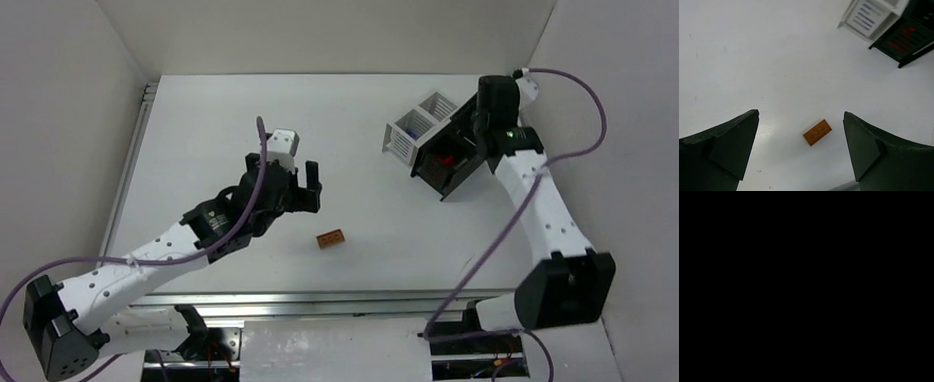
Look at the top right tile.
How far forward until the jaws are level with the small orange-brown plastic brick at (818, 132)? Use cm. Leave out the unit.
8.4
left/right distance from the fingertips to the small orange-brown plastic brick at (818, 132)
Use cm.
3.2 to the right
